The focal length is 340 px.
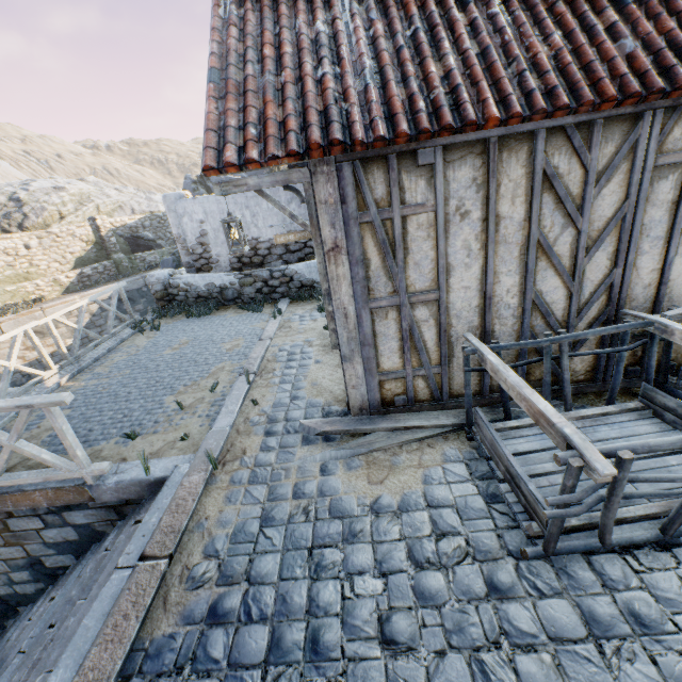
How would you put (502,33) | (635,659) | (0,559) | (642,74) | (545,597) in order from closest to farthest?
1. (635,659)
2. (545,597)
3. (642,74)
4. (502,33)
5. (0,559)

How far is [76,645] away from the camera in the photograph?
2.39m

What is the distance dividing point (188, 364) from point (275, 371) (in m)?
2.00

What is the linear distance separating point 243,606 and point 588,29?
5.59 metres

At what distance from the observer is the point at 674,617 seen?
2062 mm

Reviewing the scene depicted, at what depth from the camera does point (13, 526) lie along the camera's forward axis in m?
4.34

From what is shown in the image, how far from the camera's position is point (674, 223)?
328cm

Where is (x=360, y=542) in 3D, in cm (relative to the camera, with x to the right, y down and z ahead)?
(16, 165, 279)

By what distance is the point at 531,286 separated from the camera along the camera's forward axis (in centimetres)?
352

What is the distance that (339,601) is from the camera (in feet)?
7.93

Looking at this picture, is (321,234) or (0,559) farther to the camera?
(0,559)

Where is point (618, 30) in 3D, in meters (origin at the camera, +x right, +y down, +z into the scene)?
(2.43, -2.72, 2.99)

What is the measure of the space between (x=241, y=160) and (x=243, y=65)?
1317 mm

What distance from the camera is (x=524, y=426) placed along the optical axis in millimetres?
3520

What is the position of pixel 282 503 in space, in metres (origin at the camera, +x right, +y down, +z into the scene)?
(-0.56, 1.56, 3.26)

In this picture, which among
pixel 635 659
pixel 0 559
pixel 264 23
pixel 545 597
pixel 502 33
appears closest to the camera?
pixel 635 659

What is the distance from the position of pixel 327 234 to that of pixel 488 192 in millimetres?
1546

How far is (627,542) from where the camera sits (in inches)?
93.7

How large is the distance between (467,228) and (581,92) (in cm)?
130

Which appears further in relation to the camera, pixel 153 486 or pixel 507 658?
pixel 153 486

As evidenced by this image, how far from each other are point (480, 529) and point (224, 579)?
6.79 feet

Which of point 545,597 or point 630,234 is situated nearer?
point 545,597

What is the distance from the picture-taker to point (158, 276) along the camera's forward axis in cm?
1008
